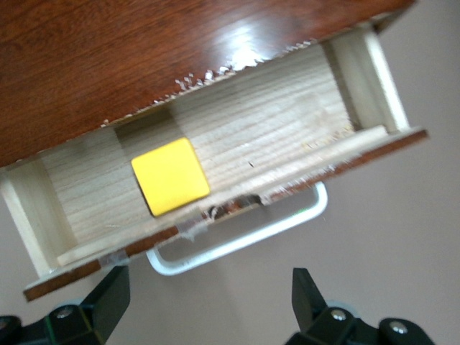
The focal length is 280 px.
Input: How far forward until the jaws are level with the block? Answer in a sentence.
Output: Along the tool axis, the block sits beyond the tool tip by 6.6 cm.
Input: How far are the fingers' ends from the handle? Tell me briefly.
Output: Distance from the fingertips to the handle: 14.6 cm.
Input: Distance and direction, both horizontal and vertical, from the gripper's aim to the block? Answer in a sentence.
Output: The lateral and vertical move bringing the gripper in line with the block is 3.8 cm left and 5.0 cm up.
